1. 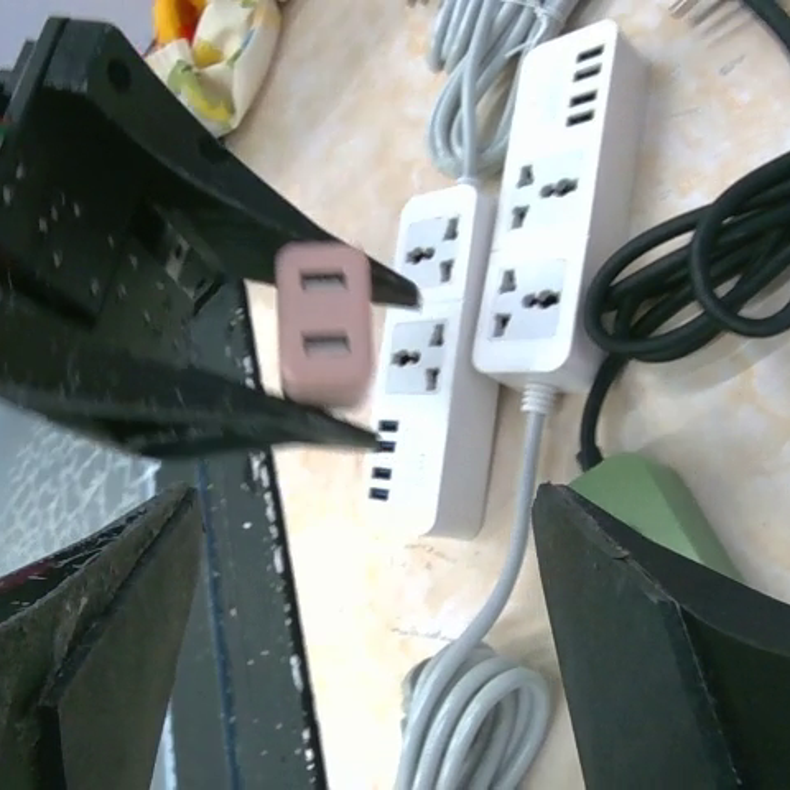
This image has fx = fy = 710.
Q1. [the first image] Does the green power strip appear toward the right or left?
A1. right

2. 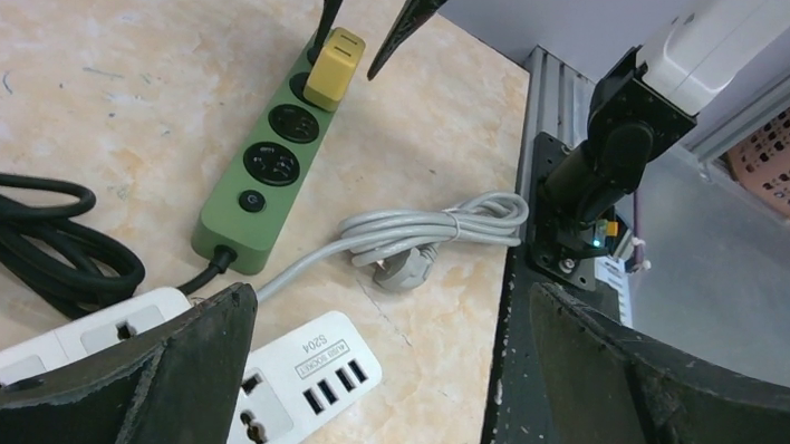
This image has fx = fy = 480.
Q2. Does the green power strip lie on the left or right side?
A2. left

